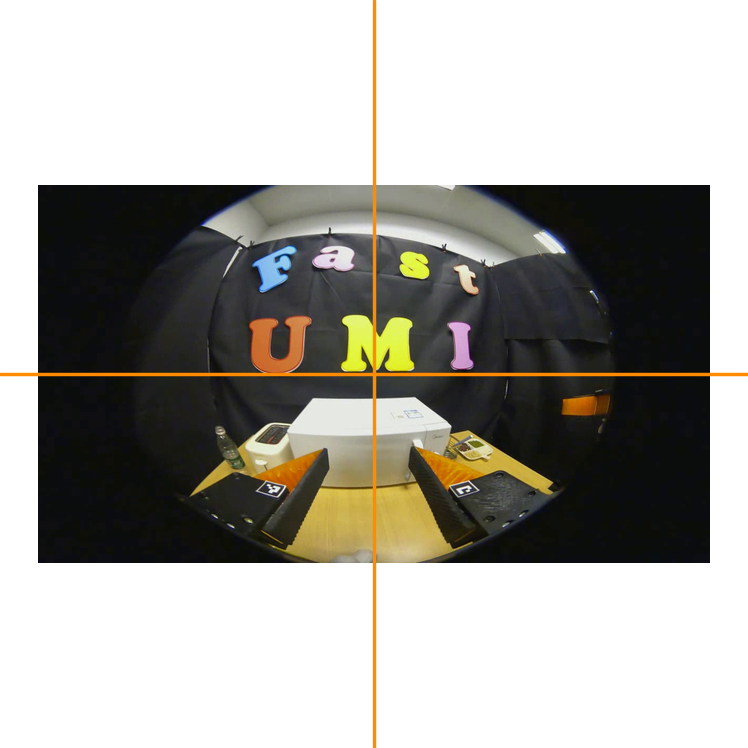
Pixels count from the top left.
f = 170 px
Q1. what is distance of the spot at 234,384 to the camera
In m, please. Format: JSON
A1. {"estimate_m": 0.57}

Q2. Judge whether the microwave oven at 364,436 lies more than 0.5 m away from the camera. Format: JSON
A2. {"estimate": false}

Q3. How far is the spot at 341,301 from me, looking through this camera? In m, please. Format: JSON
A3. {"estimate_m": 0.70}

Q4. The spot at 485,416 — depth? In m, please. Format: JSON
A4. {"estimate_m": 0.84}

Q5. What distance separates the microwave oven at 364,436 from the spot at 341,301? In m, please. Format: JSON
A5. {"estimate_m": 0.66}

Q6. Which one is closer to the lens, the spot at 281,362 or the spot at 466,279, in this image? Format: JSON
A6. {"estimate": "spot at 281,362"}

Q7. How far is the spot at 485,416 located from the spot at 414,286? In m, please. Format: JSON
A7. {"estimate_m": 0.95}

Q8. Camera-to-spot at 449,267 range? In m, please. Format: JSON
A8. {"estimate_m": 0.76}

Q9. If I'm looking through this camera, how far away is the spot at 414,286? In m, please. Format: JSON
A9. {"estimate_m": 0.76}

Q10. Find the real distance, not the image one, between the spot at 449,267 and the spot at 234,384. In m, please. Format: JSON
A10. {"estimate_m": 1.40}

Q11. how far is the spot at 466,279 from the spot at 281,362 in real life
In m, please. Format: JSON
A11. {"estimate_m": 1.15}

